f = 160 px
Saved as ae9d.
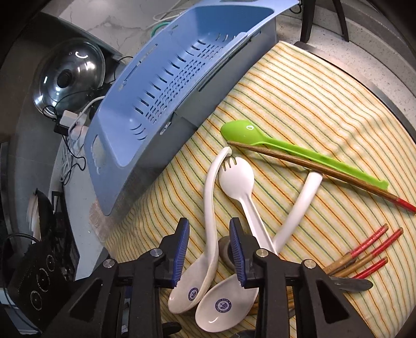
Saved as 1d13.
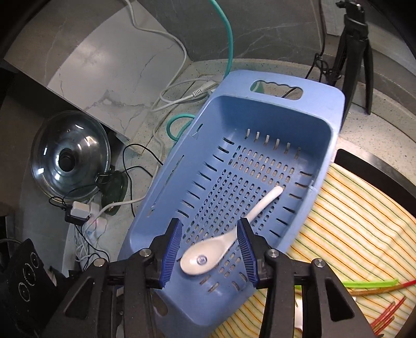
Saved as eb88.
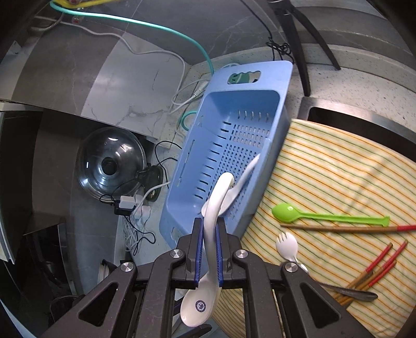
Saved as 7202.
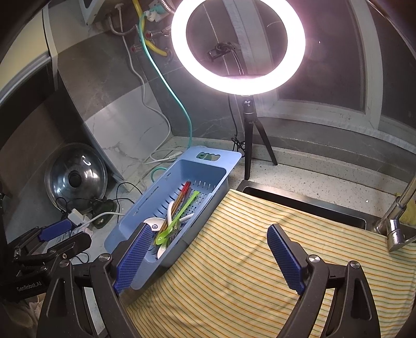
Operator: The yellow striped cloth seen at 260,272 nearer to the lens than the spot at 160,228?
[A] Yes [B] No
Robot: A
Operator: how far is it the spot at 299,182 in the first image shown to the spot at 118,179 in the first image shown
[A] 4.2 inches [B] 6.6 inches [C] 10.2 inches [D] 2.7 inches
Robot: B
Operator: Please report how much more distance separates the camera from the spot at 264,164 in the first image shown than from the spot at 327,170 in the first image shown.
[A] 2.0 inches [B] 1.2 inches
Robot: B
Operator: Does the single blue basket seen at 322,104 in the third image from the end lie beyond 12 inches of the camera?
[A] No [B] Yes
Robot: A
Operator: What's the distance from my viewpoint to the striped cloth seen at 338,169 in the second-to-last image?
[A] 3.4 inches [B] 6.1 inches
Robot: B
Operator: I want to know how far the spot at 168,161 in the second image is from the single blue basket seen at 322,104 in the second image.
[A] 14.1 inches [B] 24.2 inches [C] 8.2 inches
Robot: C
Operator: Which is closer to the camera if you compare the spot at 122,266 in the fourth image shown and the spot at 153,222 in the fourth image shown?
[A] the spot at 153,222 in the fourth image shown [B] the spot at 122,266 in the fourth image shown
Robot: B
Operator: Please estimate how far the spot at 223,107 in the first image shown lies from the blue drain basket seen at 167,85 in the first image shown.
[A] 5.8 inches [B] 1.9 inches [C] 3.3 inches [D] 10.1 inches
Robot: A
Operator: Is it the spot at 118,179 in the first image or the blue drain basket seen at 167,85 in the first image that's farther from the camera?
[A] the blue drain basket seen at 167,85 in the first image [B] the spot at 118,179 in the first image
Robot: A
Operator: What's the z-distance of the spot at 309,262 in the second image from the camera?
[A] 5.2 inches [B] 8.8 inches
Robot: A
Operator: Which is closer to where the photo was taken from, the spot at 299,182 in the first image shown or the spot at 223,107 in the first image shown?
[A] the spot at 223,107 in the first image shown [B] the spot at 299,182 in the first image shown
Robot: B
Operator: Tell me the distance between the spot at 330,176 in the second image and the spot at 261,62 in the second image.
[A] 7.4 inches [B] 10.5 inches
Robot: B
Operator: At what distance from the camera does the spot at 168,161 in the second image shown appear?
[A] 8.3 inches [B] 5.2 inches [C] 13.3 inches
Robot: A
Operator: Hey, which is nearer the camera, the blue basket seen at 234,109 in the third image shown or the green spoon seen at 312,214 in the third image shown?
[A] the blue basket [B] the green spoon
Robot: B
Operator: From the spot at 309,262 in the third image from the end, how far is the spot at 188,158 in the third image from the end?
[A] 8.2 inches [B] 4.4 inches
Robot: A
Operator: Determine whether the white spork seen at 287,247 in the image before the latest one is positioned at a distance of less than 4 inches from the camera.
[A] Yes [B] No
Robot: B
